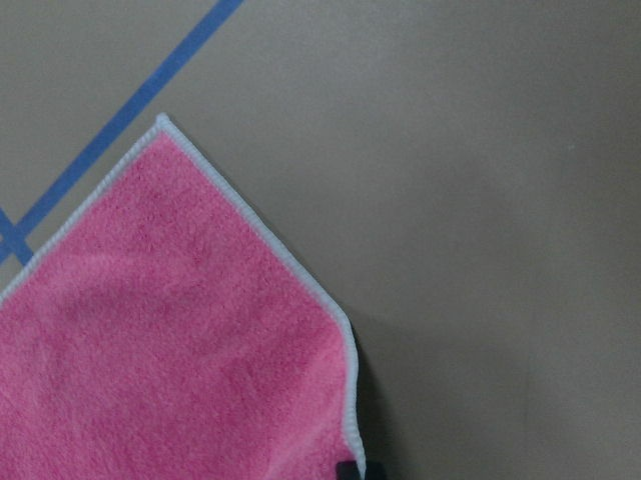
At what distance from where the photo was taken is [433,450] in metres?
0.212

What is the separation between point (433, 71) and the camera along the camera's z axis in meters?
0.212

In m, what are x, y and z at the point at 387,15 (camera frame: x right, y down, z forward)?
(0.031, -0.105, 0.217)

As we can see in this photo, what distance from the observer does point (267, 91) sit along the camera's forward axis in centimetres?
23.0

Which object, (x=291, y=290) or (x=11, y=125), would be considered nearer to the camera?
(x=291, y=290)

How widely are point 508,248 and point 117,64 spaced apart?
221 mm

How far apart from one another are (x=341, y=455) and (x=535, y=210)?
0.132 meters

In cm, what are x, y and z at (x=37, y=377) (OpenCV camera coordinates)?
(-15.8, 7.8, 25.6)

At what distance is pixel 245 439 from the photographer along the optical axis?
229 mm

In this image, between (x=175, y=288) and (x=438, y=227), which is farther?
(x=175, y=288)

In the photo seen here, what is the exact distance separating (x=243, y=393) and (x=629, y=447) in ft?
0.567

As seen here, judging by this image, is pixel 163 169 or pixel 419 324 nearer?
pixel 419 324

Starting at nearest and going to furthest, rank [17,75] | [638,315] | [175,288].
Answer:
1. [638,315]
2. [175,288]
3. [17,75]

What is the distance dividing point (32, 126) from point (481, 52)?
24.2 centimetres

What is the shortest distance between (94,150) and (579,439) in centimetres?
27.6

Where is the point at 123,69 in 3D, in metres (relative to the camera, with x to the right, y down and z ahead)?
(-0.106, -0.091, 0.248)

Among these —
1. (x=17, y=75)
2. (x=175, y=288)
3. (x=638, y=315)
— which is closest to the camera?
(x=638, y=315)

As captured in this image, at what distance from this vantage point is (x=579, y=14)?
199 millimetres

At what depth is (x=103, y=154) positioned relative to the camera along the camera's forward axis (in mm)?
251

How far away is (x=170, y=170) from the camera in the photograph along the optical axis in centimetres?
24.1

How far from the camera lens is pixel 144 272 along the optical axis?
244 mm

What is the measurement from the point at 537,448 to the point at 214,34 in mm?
249

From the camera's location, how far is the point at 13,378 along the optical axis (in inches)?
10.23
